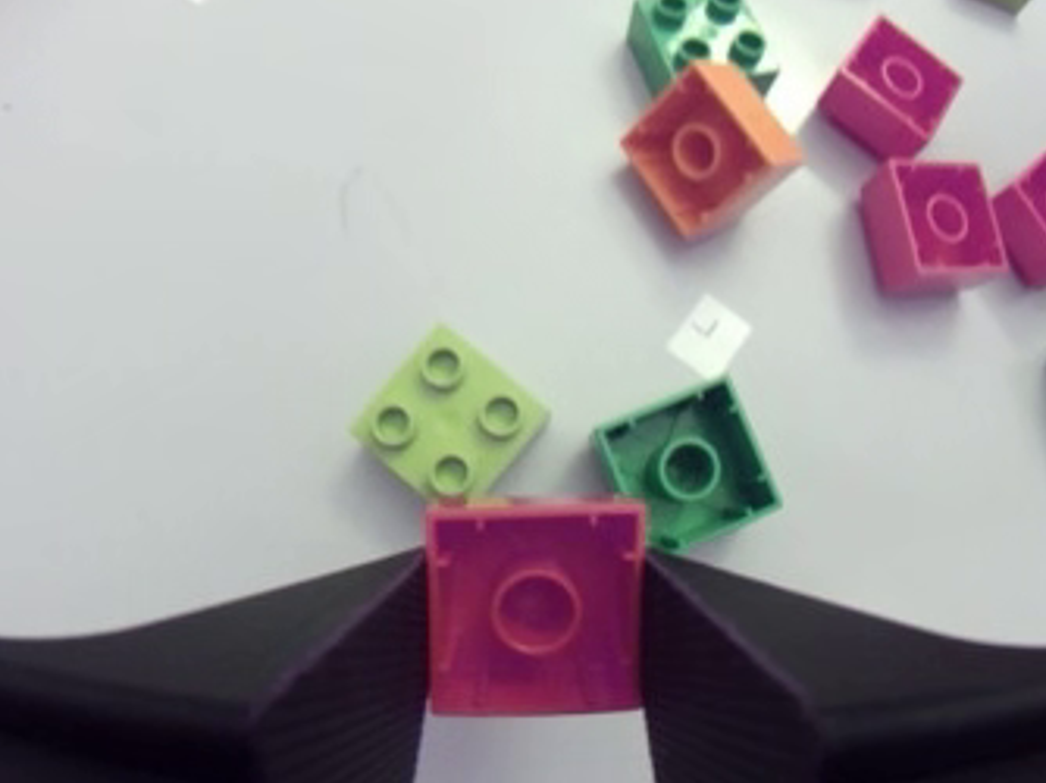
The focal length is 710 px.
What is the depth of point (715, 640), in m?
0.07
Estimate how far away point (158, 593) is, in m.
0.16
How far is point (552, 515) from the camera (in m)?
0.10
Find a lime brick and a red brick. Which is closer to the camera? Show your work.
Lime brick: at (449, 411), depth ≈ 15.0 cm
Red brick: at (537, 609), depth ≈ 10.0 cm
Depths: 10.0 < 15.0
Answer: red brick
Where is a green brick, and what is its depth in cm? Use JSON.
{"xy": [693, 461], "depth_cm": 15.3}
